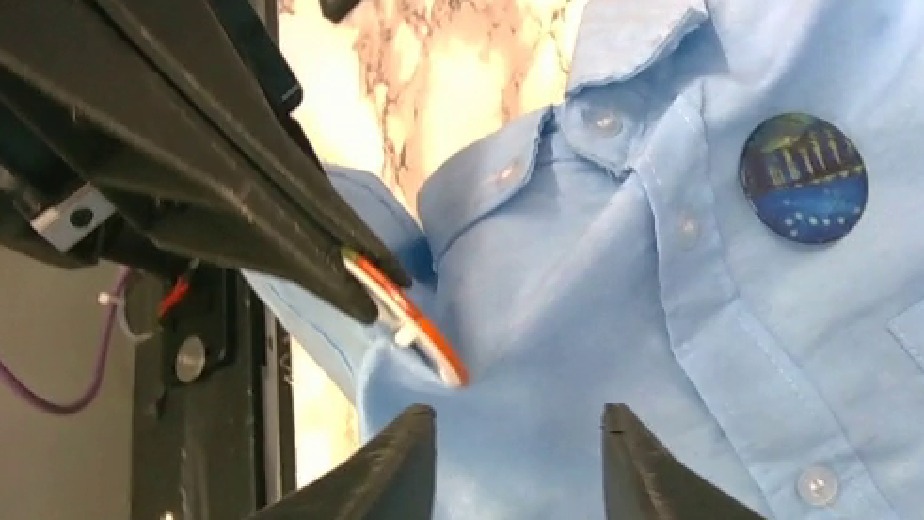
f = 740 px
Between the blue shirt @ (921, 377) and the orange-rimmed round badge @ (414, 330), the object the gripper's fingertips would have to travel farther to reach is the blue shirt.
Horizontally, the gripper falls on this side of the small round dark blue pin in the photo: left
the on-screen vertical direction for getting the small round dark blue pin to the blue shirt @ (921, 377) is down
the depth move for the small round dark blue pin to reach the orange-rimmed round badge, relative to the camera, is closer
